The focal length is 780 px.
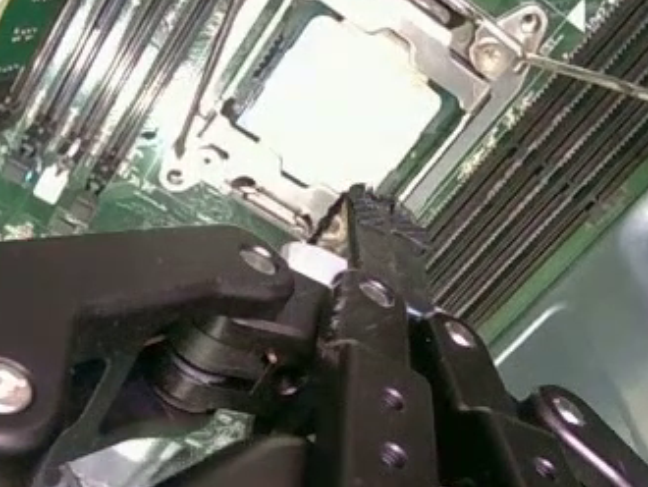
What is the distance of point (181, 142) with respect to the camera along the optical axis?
0.730 ft

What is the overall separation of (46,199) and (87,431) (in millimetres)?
139

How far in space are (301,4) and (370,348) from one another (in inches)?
4.94

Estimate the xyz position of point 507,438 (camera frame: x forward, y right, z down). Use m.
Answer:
(0.095, 0.022, 0.024)

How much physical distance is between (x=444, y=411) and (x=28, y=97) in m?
0.16

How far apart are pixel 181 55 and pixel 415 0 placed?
0.06m

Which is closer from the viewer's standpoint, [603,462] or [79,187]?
[603,462]

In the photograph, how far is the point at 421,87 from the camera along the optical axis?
0.21 meters

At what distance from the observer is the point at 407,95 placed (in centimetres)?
21.4

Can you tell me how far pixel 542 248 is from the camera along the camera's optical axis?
24.3 cm

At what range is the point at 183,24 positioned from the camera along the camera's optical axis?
0.690ft

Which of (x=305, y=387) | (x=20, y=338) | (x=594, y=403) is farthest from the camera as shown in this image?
(x=594, y=403)

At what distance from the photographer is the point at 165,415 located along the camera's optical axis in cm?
10.5

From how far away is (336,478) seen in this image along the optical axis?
0.07 metres

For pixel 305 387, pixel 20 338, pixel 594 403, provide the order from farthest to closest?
1. pixel 594 403
2. pixel 305 387
3. pixel 20 338

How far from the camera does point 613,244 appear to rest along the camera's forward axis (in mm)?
239

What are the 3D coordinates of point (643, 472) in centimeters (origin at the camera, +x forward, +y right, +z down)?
(11.0, 4.6, 3.3)

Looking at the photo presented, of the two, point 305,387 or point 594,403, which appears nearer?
point 305,387

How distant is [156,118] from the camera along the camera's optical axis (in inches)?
8.86

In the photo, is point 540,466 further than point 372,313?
No

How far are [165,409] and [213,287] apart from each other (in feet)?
0.06

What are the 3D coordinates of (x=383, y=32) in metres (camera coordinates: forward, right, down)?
(0.207, 0.016, -0.055)
